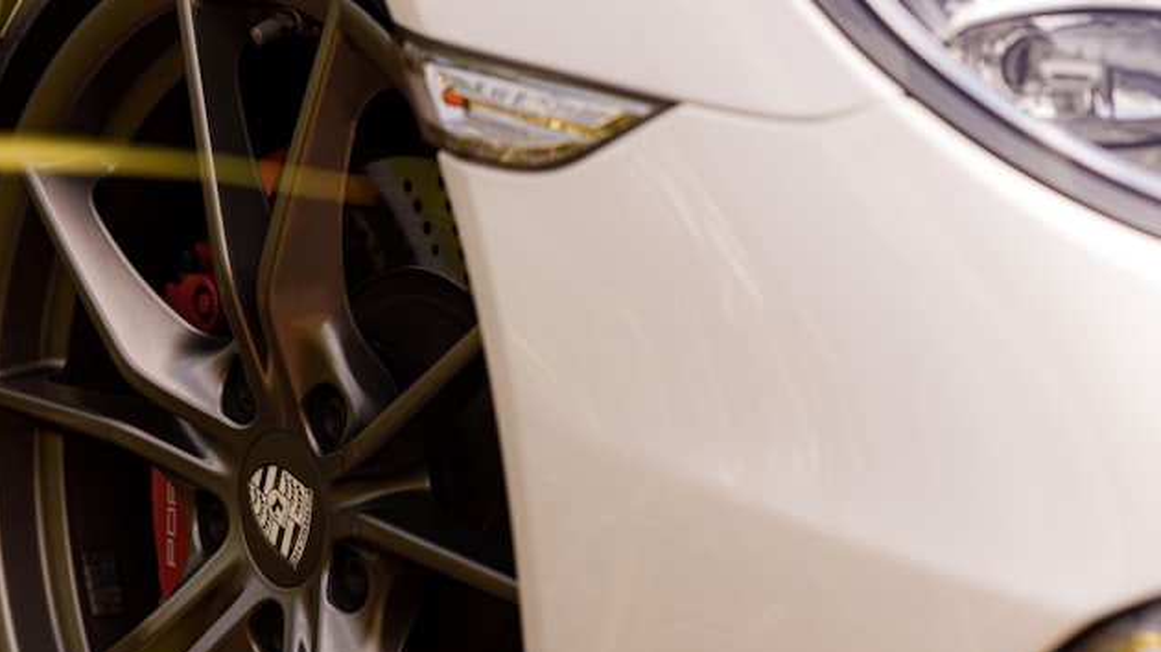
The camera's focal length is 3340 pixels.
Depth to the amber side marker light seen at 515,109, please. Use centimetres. About 137.2 cm.
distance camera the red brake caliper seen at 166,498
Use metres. About 1.856 m from the camera.
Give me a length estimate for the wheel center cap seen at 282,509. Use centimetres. Probably 7.5 cm.
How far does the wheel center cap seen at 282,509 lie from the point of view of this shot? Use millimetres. Roughly 1623 mm.
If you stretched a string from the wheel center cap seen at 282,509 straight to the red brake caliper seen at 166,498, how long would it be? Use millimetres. That's roughly 242 mm.
